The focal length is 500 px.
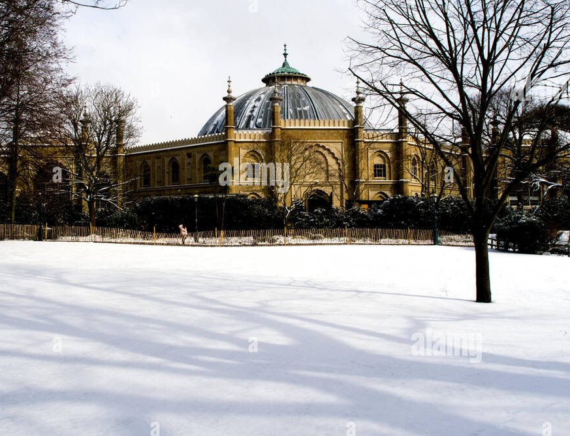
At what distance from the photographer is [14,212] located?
30.0 m

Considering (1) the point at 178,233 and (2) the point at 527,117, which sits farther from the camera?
(1) the point at 178,233

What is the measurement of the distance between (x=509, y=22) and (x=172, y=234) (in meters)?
23.7

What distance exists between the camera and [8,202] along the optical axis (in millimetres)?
33334

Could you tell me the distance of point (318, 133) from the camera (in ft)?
154

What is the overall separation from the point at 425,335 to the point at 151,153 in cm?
4913

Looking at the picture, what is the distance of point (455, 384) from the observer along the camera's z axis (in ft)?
15.8

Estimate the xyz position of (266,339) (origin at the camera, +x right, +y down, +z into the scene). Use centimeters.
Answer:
(-24, 151, 632)

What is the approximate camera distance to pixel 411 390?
4.61 metres

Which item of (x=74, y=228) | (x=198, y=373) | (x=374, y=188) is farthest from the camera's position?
(x=374, y=188)

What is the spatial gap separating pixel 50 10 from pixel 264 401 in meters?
7.17

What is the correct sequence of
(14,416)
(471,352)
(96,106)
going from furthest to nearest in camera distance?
(96,106), (471,352), (14,416)

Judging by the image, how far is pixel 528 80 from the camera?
33.7 feet

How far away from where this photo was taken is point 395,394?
4498 millimetres

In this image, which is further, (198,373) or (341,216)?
(341,216)

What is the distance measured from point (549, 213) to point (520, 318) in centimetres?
2414

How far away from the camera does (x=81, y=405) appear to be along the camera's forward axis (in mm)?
4036

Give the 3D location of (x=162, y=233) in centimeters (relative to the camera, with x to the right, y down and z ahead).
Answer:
(-758, 97, 3074)

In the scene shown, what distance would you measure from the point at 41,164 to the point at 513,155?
2561cm

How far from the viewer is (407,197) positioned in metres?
33.5

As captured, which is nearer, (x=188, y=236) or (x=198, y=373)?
(x=198, y=373)

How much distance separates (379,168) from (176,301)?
137 ft

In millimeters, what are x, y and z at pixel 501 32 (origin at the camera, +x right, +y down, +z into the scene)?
(4303, -3700, 10226)
